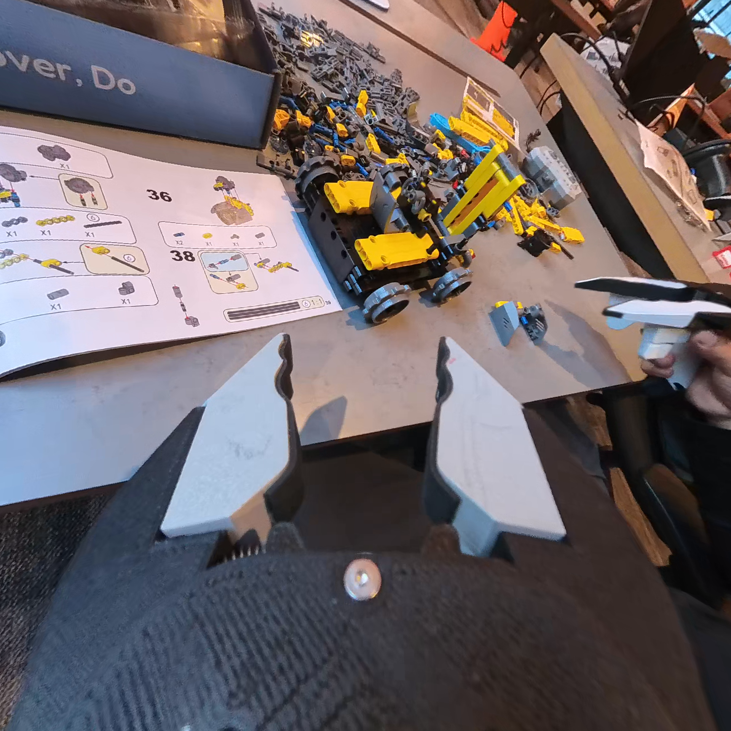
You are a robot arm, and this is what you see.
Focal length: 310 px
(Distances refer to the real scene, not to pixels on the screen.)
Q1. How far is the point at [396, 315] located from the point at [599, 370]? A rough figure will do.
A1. approx. 30 cm

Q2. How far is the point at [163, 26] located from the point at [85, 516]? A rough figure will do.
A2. approx. 79 cm

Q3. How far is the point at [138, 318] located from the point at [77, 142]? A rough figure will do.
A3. approx. 11 cm

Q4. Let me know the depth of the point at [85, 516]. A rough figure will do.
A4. approx. 60 cm

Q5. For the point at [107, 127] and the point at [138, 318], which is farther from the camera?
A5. the point at [107, 127]

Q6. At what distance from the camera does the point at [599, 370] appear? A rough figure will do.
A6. approx. 38 cm

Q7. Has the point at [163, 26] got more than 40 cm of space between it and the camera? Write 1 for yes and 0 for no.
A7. 0

